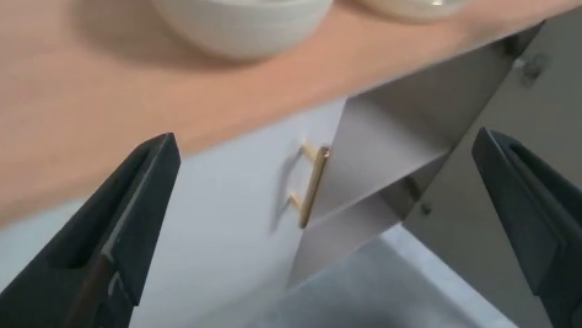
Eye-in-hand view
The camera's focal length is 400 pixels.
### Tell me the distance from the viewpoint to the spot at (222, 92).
Around 0.284 meters

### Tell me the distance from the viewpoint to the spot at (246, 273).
Around 0.582 meters

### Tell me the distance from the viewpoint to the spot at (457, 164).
Around 0.779 meters

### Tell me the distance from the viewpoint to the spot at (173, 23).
Around 0.273 meters

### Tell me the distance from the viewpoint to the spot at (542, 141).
Around 0.635 meters

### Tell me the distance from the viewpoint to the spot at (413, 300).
Around 0.988 meters

